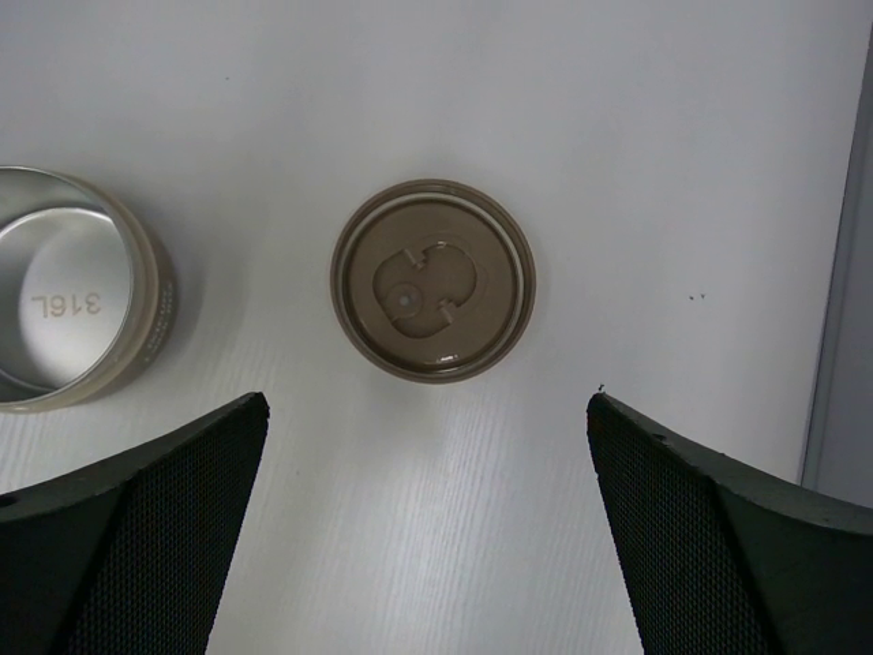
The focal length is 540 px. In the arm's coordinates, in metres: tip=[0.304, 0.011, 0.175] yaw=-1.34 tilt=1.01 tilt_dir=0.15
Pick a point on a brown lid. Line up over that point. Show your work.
Brown lid: at (431, 276)
Spot straight below the gripper: (389, 404)
Offset right in the picture ≈ 0.022 m
Offset up in the picture ≈ 0.073 m
Picture right, in the arm's axes = (cos(yaw), sin(yaw)) = (cos(-1.34), sin(-1.34)) = (0.229, -0.973)
Picture up, in the arm's axes = (-sin(yaw), cos(yaw)) = (0.973, 0.229)
Move = offset right × picture right + offset up × picture up = 0.022 × (0.229, -0.973) + 0.073 × (0.973, 0.229) = (0.076, -0.005) m
Target = tip + move = (0.304, 0.011) + (0.076, -0.005) = (0.380, 0.006) m
Length of the move = √(0.076² + (-0.005)²) = 0.076 m
Lined up before the move (within 0.02 m)? 0.076 ≥ 0.02, so no
